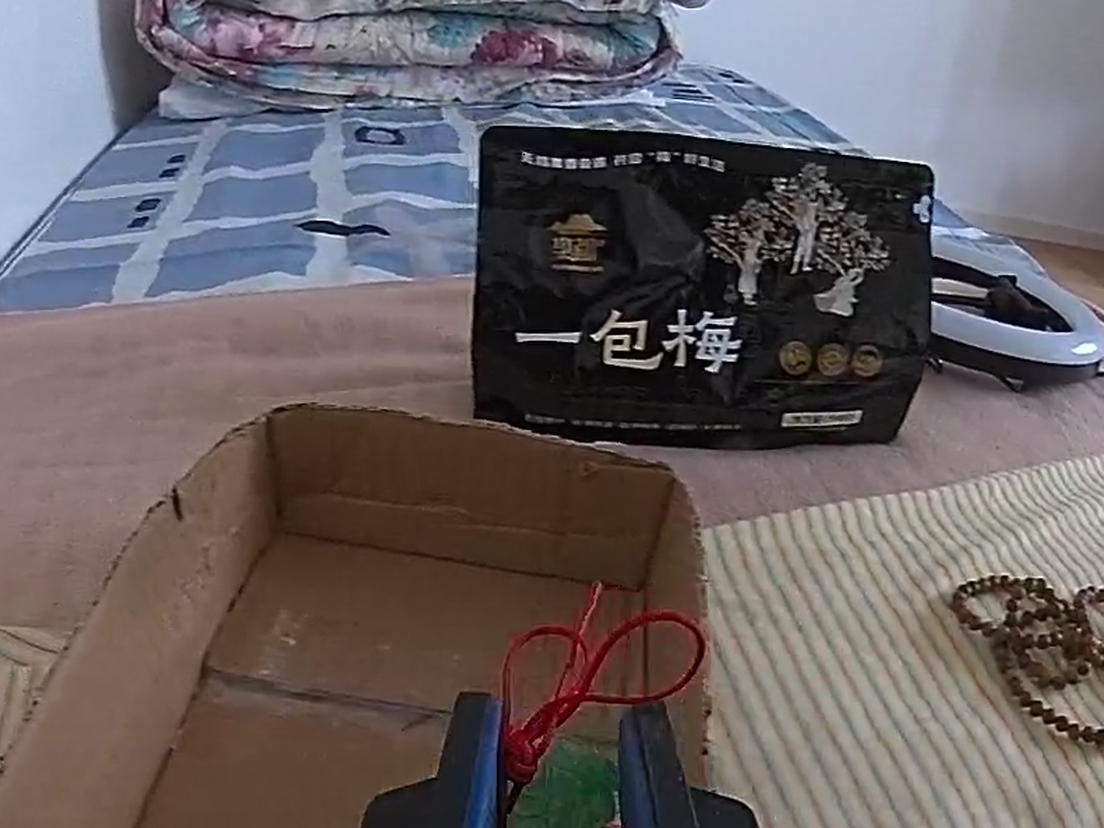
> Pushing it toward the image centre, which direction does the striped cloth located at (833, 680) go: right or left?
Left
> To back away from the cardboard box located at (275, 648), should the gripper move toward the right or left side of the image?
Right
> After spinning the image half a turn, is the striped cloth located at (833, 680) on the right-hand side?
No
